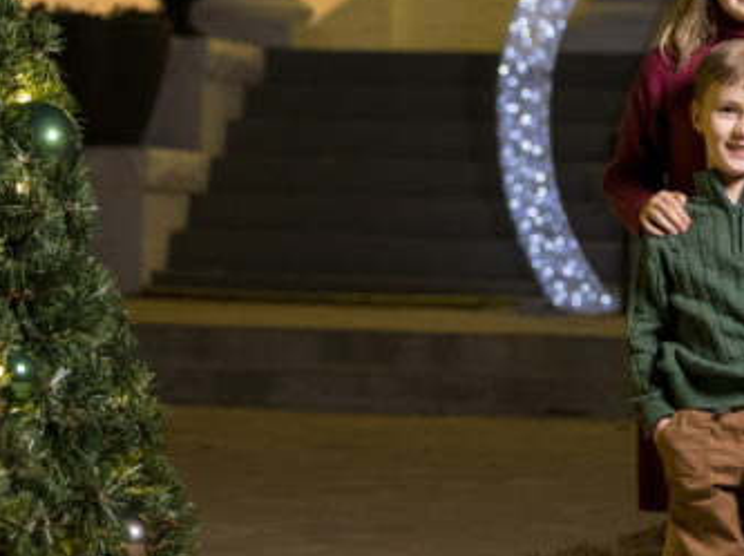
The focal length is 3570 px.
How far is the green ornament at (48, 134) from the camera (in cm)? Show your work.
Edges: (16, 131), (78, 131)
Real size ≈ 11.7 cm
Size in the image = 78 - 16 = 62 px
Depth = focal length * real size / size in the image = 3570 * 11.7 / 62 = 673.7 cm
